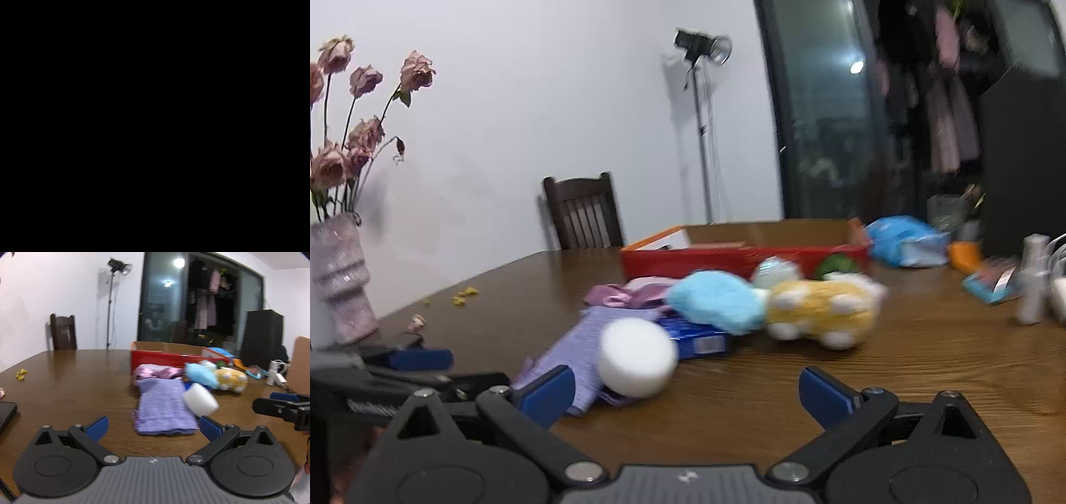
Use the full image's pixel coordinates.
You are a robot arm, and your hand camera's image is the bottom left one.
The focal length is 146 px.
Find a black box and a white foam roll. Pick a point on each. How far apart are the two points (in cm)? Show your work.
Black box: pixel (261, 339), depth: about 54.3 cm
White foam roll: pixel (200, 402), depth: about 22.7 cm
Offset across the image: about 50.8 cm
Depth offset = 54.3 - 22.7 = 31.6 cm
Straight-line distance = sqrt(offset across the image^2 + depth offset^2) = sqrt(50.8^2 + 31.6^2) = 59.8 cm
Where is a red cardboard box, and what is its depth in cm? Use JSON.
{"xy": [174, 357], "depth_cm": 41.6}
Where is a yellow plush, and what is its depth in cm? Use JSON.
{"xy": [231, 379], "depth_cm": 32.6}
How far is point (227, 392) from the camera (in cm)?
35.2
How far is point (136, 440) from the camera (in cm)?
18.6
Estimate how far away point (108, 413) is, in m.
0.237
